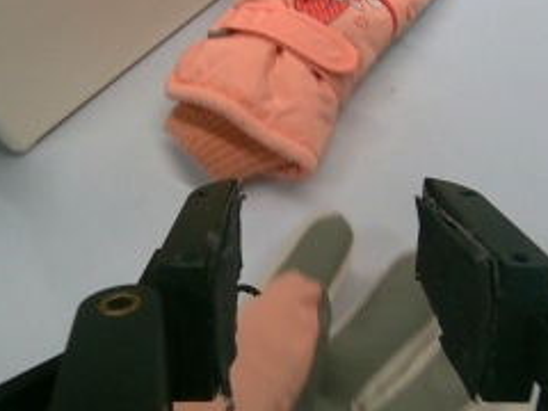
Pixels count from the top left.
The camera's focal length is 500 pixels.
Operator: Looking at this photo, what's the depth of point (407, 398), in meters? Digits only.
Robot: 0.182
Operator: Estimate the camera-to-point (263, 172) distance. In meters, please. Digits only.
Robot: 0.239
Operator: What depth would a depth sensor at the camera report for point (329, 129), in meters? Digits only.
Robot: 0.236
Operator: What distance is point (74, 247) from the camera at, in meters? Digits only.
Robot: 0.239
